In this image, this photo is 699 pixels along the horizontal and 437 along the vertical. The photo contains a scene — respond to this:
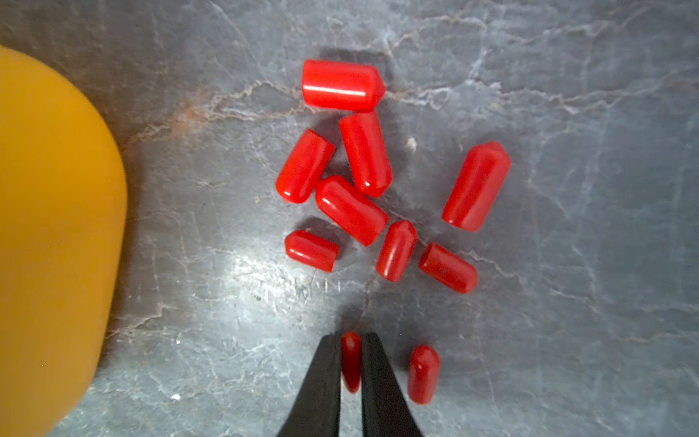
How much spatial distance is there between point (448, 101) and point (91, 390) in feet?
0.631

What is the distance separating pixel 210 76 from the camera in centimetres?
8.8

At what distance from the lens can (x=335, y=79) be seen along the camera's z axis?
2.90 inches

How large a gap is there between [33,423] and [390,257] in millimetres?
131

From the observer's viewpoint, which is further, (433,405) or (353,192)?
(433,405)

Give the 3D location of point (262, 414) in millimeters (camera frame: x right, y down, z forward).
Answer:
(-37, 77, 118)

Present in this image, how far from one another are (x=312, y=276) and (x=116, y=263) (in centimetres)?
7.6

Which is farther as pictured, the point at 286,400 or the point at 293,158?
the point at 286,400

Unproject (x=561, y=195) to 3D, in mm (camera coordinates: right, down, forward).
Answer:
(65, -7, 82)

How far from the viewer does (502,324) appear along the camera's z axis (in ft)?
0.309

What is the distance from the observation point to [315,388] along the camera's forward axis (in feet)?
0.235

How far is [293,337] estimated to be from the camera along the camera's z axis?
4.22 inches

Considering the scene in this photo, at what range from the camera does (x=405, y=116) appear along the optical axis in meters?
0.083

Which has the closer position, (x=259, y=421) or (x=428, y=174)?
(x=428, y=174)

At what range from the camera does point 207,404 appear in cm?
12.1

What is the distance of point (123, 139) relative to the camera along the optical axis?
0.098m

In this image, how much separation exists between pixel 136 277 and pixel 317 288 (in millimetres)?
77
